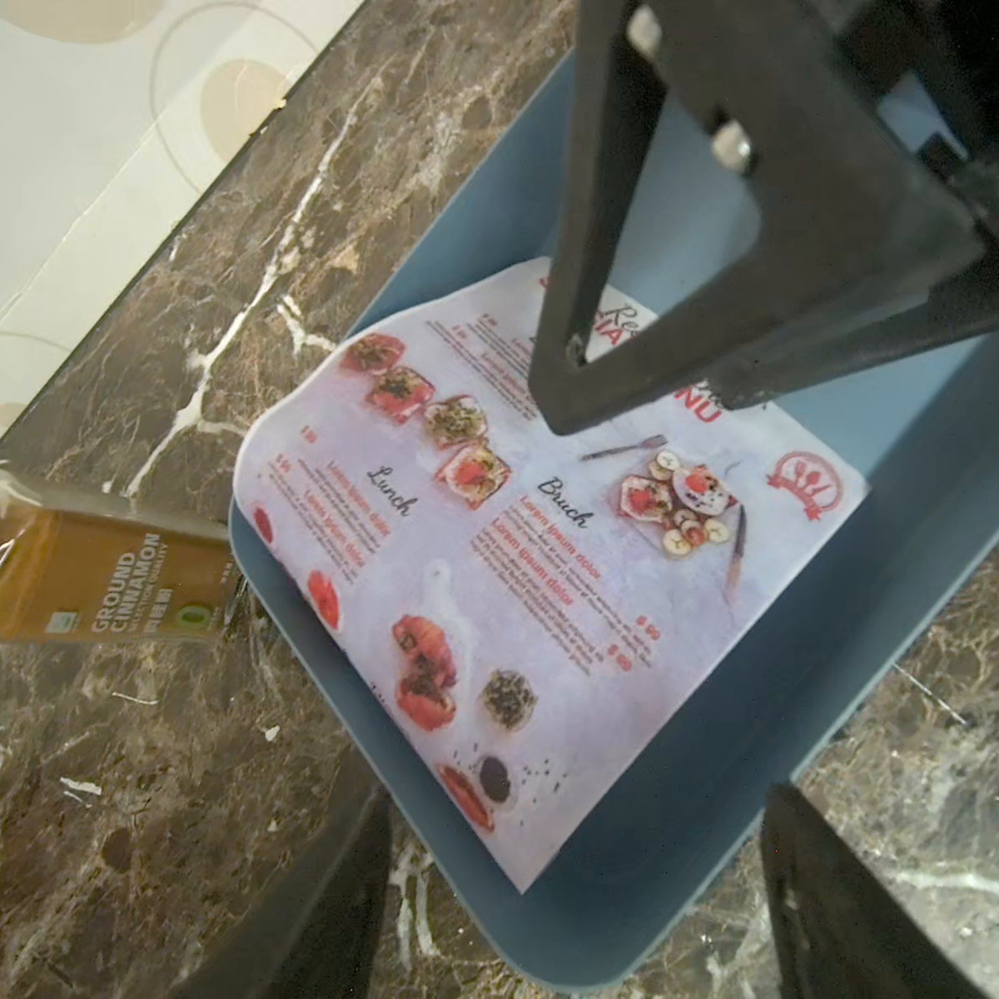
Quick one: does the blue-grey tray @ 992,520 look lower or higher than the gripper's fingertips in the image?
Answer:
higher
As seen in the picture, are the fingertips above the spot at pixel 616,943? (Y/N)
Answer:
Y
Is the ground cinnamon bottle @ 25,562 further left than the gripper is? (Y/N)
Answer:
Y
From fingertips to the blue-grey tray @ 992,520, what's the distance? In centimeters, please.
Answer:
approximately 11.4 cm
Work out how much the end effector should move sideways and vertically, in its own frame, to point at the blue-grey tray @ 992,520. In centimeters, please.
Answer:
9.8 cm right and 2.4 cm up
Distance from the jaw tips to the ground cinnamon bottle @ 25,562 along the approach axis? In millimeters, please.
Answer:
approximately 77 mm
